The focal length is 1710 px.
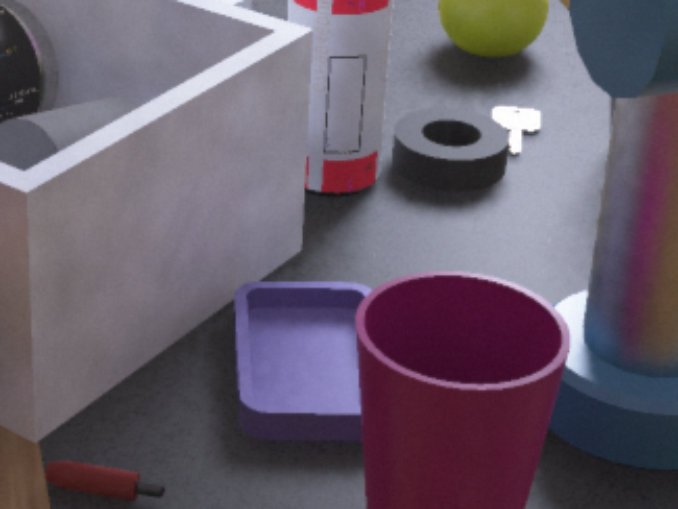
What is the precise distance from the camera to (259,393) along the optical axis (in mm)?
748

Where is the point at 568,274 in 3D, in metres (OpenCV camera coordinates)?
(0.111, 0.009, 0.854)

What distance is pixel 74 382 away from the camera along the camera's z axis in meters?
0.722

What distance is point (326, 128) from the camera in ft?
2.894

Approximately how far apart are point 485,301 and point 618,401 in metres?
0.094

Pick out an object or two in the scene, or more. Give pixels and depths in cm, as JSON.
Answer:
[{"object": "cup", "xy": [453, 434], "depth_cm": 59.6}, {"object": "can", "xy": [345, 51], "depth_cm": 86.0}, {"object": "key", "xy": [518, 124], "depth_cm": 98.5}]

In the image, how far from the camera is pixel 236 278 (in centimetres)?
81.2

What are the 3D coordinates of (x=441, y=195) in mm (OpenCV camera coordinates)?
(54, -32, 916)

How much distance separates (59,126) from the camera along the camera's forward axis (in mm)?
733

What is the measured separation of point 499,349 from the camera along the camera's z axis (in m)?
0.652

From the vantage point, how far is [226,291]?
80.7 centimetres

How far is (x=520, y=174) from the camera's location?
94.1 cm
